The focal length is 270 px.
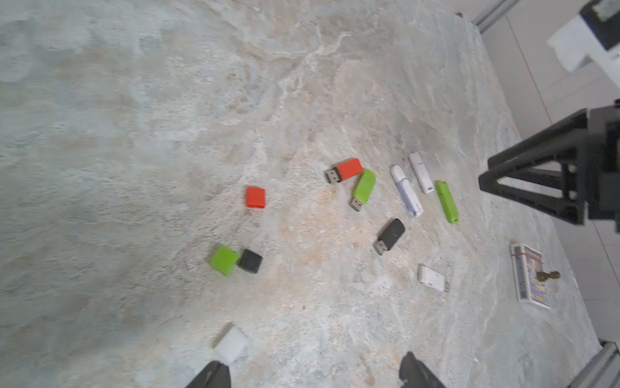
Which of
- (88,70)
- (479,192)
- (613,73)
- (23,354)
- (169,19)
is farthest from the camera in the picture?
(479,192)

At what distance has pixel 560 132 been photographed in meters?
0.24

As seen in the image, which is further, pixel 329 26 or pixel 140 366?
pixel 329 26

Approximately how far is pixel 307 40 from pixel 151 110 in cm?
20.8

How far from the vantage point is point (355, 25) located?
1.365 feet

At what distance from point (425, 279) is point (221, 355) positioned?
0.773 feet

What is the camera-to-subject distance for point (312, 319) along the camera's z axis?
0.769ft

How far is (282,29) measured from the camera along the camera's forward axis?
33.7 centimetres

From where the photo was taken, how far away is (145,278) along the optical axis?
0.617 feet

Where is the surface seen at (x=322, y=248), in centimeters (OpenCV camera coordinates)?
(1.2, 5.1, 26.4)

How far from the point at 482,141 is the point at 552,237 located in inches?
9.31

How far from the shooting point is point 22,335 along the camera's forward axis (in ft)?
0.50

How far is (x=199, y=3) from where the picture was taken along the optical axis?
0.29 metres

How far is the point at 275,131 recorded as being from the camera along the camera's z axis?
0.931 feet

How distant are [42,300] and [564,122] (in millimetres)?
406

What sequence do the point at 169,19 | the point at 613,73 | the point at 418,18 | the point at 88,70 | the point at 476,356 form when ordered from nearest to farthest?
the point at 613,73 → the point at 88,70 → the point at 169,19 → the point at 476,356 → the point at 418,18

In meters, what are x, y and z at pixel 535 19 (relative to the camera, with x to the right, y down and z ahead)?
(0.499, -0.358, 0.615)

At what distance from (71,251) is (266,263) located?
12.9 centimetres

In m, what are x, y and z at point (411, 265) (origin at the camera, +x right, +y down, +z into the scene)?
(0.120, 0.081, 0.314)

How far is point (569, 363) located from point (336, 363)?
1.480 ft

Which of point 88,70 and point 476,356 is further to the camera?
point 476,356

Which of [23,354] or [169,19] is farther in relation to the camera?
[169,19]

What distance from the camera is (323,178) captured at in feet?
0.97
